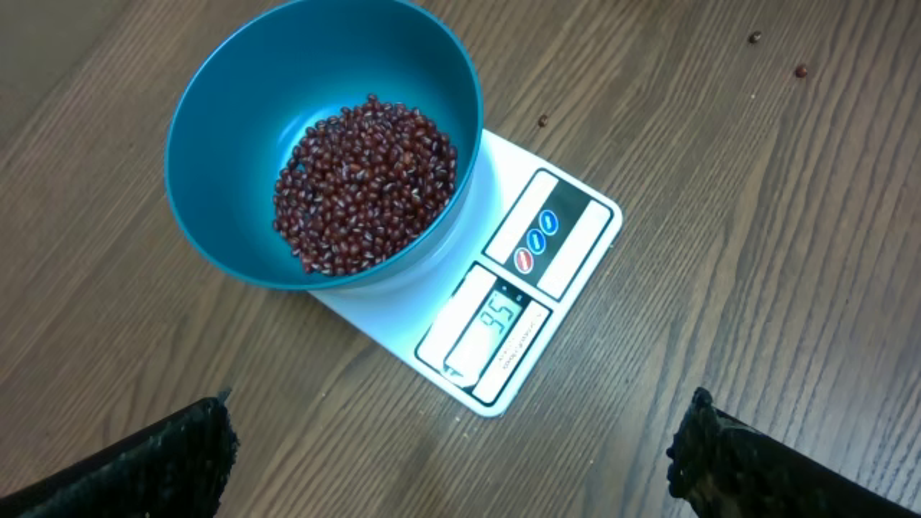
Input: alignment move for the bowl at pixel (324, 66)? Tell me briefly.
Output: Jog 8.6cm left and 5.3cm up.
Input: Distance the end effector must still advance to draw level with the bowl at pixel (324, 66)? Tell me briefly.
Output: Around 24.2cm to go.
